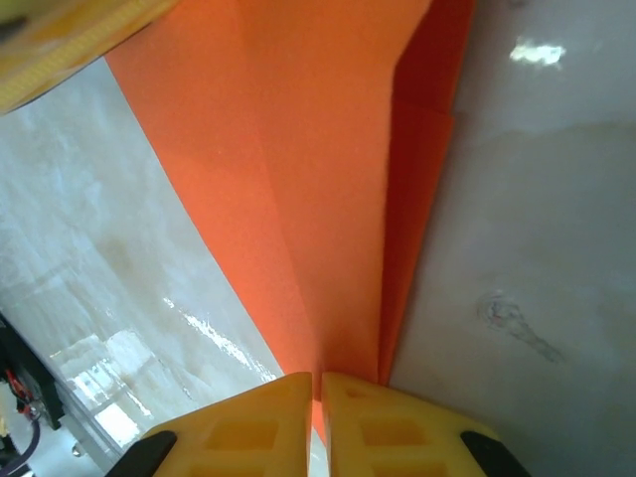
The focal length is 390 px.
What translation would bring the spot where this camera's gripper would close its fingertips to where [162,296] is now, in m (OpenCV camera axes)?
(-0.053, -0.017, 0.036)

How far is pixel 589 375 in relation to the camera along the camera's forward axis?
0.055 meters

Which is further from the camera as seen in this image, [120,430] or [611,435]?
[120,430]

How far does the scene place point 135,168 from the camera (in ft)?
0.363

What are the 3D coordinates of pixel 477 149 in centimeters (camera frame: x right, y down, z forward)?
(2.2, -1.3, 5.4)

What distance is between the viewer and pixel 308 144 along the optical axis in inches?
2.76

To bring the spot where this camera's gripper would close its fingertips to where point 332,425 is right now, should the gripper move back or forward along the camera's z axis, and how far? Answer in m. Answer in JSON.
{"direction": "back", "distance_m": 0.028}

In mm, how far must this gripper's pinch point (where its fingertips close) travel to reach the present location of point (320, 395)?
5

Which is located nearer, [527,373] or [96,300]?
[527,373]

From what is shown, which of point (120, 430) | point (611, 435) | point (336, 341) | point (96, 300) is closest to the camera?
point (611, 435)

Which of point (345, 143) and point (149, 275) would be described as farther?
point (149, 275)

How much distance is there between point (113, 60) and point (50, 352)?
0.252 m

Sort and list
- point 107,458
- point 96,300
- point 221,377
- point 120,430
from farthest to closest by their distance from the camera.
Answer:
point 107,458, point 120,430, point 96,300, point 221,377

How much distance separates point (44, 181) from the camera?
0.516 feet

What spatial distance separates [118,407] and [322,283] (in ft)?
0.620

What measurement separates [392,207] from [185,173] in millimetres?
56

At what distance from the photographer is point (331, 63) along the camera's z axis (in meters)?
0.061

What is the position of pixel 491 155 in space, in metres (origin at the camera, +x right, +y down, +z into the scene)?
(0.024, -0.012, 0.053)

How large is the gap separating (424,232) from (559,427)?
0.123ft

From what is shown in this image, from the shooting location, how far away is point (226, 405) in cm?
7.2

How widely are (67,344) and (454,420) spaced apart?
0.241m

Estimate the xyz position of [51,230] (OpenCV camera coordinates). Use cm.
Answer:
(-12.0, -0.6, 17.4)

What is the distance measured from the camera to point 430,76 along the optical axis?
0.174 feet

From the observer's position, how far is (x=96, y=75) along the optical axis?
4.14 inches

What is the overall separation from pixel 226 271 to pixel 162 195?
0.094 feet

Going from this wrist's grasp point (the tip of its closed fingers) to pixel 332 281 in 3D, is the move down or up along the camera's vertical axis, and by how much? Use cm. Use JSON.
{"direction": "up", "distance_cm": 2.7}

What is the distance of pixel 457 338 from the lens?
0.066 metres
